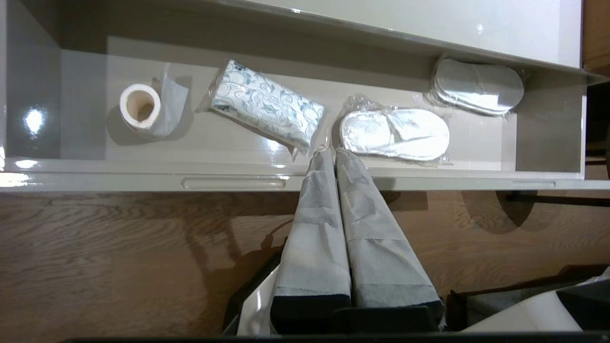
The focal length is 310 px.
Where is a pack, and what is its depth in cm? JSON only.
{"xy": [267, 106], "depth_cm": 53.6}
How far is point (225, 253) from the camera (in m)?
0.966
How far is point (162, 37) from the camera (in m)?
0.539
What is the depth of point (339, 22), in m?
0.423
